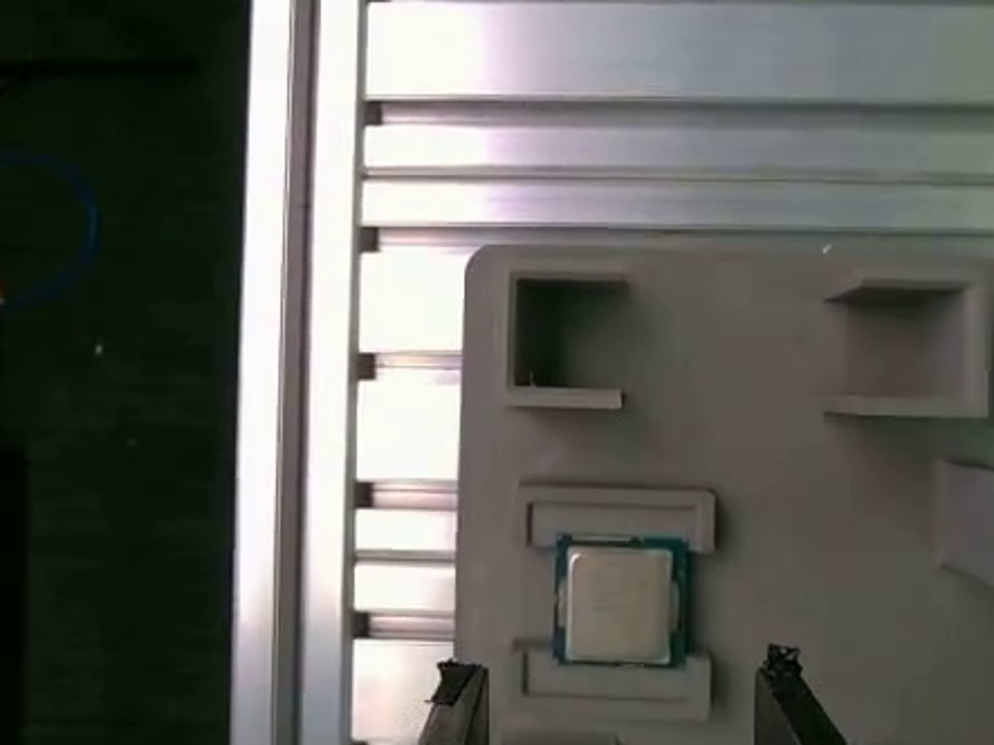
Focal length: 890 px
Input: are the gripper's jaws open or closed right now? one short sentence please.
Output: the gripper's jaws are open.
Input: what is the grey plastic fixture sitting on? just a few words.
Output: a silver grooved metal surface
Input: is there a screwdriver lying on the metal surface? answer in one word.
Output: no
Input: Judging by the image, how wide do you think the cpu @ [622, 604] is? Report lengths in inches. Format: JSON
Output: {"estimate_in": 1.5}
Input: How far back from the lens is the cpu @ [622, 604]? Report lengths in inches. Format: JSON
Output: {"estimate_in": 9.9}
